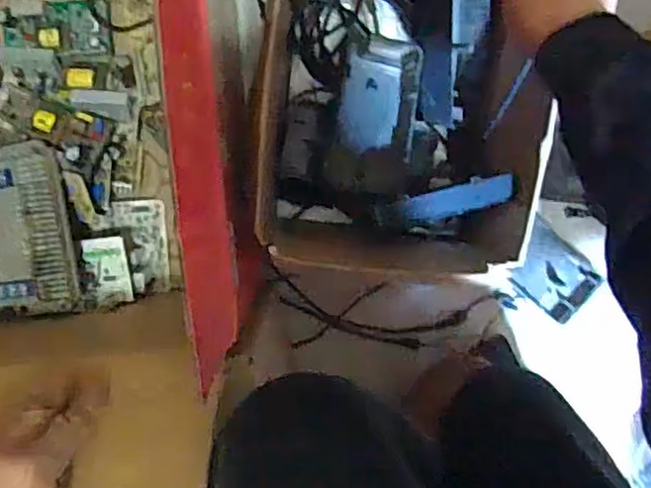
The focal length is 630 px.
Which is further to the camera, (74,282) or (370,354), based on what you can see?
(370,354)

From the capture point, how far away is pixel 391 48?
0.656 m

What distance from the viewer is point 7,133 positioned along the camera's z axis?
2.126ft

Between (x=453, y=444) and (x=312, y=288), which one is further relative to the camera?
(x=312, y=288)

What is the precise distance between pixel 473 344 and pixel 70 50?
595 millimetres

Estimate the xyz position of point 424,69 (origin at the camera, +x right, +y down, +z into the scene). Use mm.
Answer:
(102, -181, 645)

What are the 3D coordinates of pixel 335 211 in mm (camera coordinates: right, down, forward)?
(11, -38, 708)

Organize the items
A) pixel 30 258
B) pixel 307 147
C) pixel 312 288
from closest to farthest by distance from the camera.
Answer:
pixel 30 258 < pixel 307 147 < pixel 312 288

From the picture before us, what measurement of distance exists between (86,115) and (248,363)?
33.3 centimetres

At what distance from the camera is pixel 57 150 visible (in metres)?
0.629

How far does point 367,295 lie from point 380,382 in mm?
111

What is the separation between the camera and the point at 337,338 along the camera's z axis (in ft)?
2.669

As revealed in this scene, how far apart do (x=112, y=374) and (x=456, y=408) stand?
403 mm

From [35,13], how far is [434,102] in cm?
46.1

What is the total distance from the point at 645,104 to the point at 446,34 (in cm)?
31.6

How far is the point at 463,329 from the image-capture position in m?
0.804

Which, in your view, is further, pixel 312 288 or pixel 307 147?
pixel 312 288

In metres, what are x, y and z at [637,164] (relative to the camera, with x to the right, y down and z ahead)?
(0.163, -0.042, 0.336)

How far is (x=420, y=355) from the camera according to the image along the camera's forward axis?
0.813 m

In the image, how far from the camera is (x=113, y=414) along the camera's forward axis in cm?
43.9

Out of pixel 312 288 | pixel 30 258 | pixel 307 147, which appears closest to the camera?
pixel 30 258

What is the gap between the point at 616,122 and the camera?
35.9 cm

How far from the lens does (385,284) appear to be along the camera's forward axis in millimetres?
809
